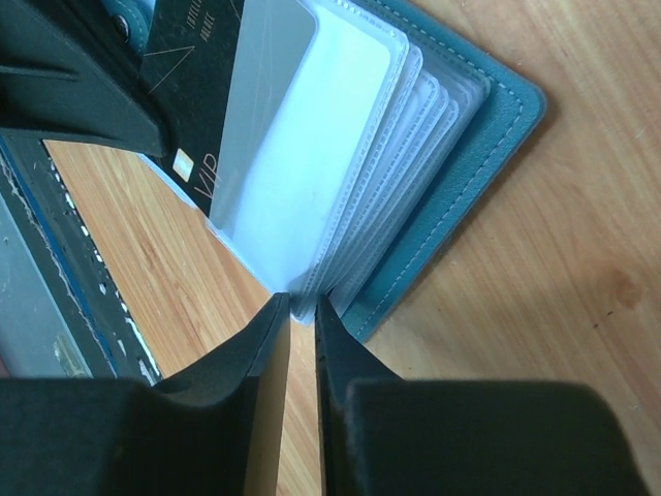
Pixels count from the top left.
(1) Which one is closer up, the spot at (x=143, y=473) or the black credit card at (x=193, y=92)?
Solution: The spot at (x=143, y=473), it seems.
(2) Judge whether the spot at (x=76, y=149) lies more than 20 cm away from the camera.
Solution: yes
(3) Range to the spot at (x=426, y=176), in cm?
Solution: I'd estimate 11.4 cm.
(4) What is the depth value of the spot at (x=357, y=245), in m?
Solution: Maybe 0.131 m.
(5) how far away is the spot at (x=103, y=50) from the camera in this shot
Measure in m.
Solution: It's 0.149 m away.
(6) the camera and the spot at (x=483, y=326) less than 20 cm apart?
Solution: yes
